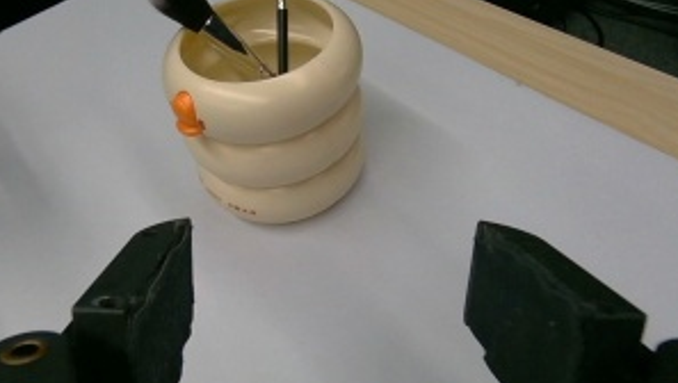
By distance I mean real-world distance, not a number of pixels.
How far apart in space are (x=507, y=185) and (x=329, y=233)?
107 millimetres

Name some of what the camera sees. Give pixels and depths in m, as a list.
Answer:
- small orange knob (188, 115): 0.228 m

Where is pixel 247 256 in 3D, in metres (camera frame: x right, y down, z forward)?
(-0.053, 0.037, 0.280)

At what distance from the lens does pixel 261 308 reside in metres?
0.257

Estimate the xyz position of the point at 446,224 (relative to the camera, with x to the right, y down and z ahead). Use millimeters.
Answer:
(59, 19, 285)

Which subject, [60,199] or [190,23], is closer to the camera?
[190,23]

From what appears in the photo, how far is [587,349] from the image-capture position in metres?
0.071

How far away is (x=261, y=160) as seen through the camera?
0.806ft

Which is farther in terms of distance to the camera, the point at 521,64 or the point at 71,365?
the point at 521,64

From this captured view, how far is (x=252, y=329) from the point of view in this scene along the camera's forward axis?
250 millimetres

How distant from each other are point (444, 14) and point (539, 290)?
422mm

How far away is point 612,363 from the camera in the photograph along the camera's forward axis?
7.1 centimetres

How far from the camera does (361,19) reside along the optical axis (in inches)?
16.80

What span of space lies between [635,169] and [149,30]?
39.4 centimetres

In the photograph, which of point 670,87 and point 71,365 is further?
point 670,87

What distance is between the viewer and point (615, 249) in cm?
27.0

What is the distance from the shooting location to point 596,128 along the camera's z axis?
327 millimetres

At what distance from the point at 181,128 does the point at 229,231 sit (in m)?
0.079
